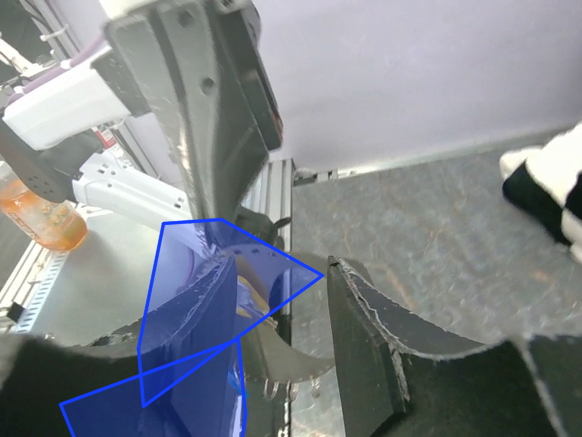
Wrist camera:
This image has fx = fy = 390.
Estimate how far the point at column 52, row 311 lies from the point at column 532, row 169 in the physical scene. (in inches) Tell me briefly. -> About 31.3 inches.
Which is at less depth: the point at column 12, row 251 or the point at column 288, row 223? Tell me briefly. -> The closer one is the point at column 288, row 223.
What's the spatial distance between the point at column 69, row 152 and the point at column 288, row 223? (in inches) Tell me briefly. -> Approximately 13.8 inches.
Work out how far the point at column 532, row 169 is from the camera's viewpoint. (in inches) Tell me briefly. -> 20.8 inches or so.
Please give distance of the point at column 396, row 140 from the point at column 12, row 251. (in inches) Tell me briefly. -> That's roughly 91.1 inches.
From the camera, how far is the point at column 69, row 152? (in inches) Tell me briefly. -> 18.4 inches or so.
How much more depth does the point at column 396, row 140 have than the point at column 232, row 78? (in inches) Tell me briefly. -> It's 22.0 inches deeper.
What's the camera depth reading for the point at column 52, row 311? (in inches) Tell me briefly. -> The point at column 52, row 311 sits about 26.8 inches away.
